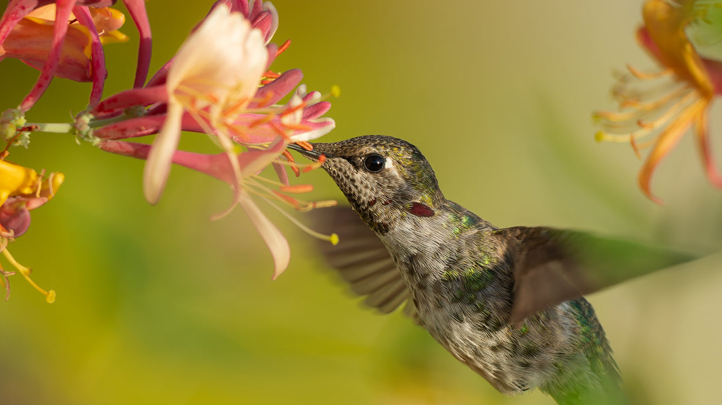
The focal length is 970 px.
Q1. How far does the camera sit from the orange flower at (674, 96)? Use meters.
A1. 0.191 meters

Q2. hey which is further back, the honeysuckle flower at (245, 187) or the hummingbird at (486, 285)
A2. The hummingbird

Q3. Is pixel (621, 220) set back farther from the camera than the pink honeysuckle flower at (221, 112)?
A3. Yes

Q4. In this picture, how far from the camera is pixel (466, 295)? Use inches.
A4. 8.5 inches

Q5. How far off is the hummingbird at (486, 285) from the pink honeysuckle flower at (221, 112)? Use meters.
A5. 0.084 meters

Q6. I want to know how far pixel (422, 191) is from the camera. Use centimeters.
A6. 21.3 centimeters

